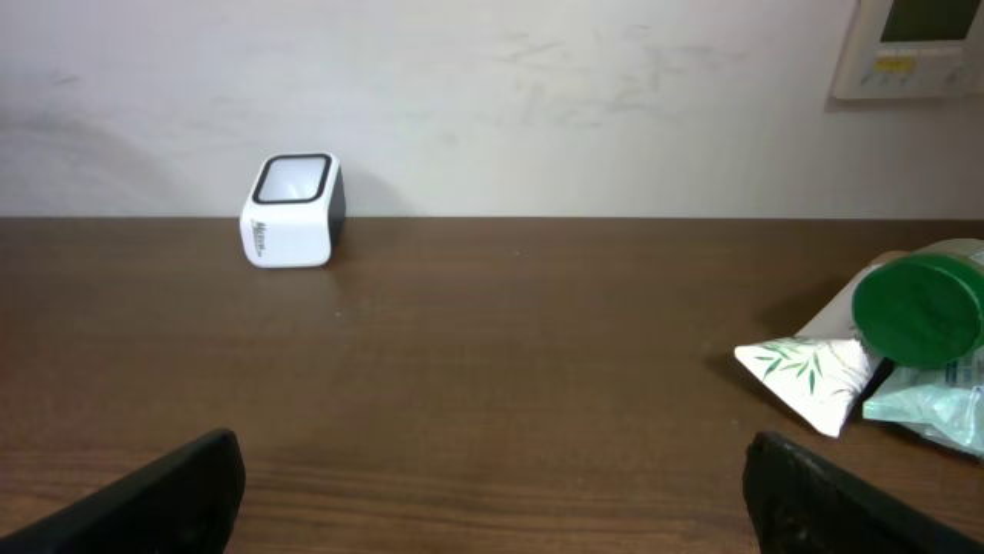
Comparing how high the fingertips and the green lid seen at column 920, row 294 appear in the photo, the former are lower.
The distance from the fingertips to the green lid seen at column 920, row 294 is 13.3 in.
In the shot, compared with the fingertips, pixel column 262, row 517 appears lower.
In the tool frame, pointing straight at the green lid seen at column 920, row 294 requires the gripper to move down.
